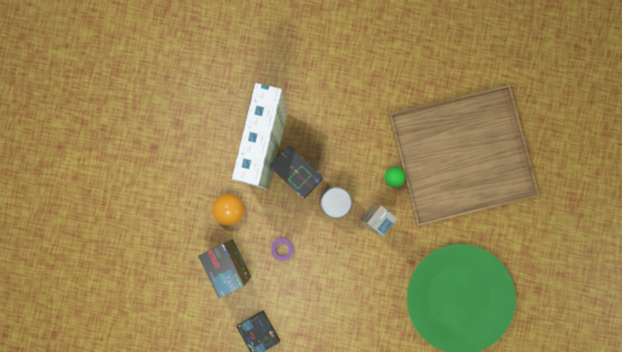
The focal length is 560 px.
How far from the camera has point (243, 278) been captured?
4.092 feet

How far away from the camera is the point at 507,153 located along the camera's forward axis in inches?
54.81

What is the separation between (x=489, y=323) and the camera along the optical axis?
1363 millimetres

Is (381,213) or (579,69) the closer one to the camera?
(381,213)

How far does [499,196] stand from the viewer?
4.549 feet

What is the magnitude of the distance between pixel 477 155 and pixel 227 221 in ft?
2.08

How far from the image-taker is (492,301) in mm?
1370

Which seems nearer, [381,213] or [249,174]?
[249,174]

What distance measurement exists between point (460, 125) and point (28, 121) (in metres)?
1.07

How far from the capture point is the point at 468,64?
1406 mm

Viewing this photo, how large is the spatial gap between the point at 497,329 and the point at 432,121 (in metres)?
0.53

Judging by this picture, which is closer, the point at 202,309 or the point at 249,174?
the point at 249,174

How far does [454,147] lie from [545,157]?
8.98 inches

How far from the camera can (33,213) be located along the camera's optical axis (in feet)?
4.53

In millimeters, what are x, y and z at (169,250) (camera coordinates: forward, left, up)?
(1377, 348, -183)

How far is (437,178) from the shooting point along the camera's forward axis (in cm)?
138.8

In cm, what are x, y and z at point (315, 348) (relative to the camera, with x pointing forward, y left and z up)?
(136.7, -1.2, -42.1)
